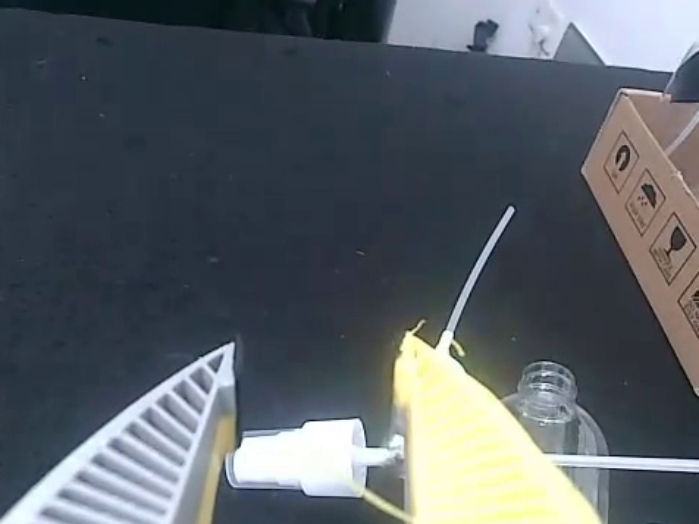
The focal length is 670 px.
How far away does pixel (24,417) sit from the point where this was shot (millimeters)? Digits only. 237
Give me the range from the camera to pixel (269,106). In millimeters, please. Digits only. 424
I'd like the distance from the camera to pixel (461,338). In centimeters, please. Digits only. 30.2
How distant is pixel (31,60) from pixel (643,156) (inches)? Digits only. 14.5
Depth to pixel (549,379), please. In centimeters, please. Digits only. 28.4
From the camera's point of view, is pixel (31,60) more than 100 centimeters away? No
